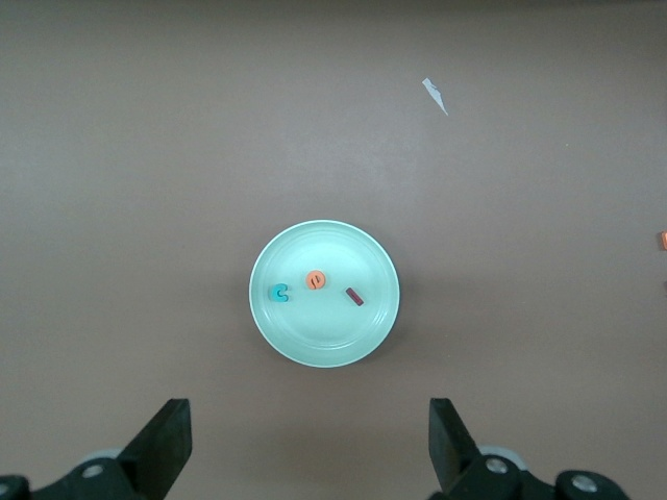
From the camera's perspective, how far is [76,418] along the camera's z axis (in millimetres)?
596

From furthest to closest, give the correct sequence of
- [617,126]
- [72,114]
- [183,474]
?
1. [183,474]
2. [72,114]
3. [617,126]

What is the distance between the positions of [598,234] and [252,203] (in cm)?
46.3

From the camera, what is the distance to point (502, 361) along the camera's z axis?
555 mm

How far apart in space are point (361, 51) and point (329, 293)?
1.050ft

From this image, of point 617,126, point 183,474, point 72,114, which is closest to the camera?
point 617,126

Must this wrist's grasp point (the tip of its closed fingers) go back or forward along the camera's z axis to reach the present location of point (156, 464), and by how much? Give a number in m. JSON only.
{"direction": "back", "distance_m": 0.042}

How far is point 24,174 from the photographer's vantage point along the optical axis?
1.840ft

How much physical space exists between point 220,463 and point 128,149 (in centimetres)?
46.8

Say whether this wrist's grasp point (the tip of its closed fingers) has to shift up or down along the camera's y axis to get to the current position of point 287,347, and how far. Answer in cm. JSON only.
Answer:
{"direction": "down", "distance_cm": 6.4}

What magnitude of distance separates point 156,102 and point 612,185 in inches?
24.17

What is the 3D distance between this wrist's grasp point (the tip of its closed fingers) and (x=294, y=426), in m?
0.458

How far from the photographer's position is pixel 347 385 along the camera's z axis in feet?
1.868

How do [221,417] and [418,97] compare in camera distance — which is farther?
[221,417]

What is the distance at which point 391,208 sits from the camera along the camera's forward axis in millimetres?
541

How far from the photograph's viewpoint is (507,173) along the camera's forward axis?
1.733 ft

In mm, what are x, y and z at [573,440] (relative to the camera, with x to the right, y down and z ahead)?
(332, 260, 561)

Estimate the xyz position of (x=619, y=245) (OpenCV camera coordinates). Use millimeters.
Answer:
(375, -12, 531)

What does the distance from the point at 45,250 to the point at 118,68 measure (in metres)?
0.276

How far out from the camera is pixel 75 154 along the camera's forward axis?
55.4 cm

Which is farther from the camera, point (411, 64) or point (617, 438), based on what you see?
point (617, 438)

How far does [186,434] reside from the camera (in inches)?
5.77

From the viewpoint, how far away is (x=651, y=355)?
0.544m

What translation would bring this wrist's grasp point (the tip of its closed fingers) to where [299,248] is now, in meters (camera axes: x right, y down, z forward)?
(-0.039, -0.070, 0.379)

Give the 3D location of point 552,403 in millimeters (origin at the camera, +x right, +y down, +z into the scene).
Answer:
(301, 208, 557)

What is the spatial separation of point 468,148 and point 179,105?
0.389 m

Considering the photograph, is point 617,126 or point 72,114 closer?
point 617,126
